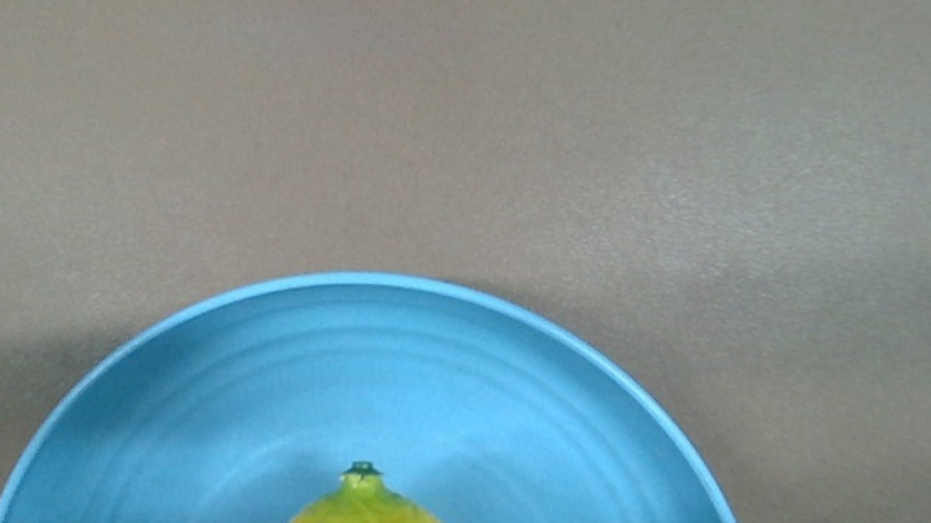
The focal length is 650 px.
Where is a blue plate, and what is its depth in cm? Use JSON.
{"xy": [232, 412], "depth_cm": 17.1}
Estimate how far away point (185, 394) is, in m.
0.17
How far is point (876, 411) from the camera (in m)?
0.17
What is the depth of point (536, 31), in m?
0.17
